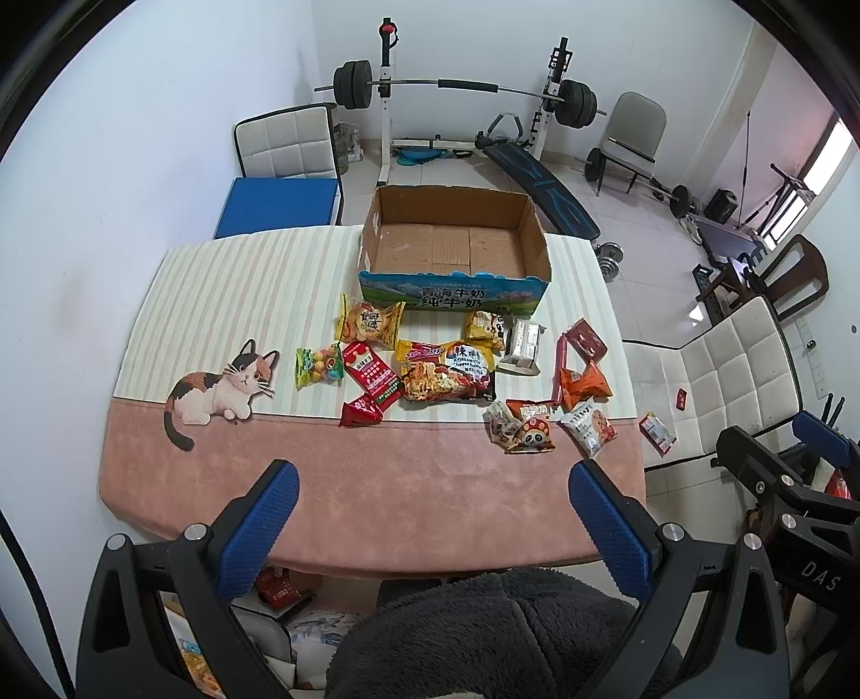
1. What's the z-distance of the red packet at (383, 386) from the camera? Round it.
58 cm
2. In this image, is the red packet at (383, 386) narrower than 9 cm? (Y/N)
Y
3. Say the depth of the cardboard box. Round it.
71 cm
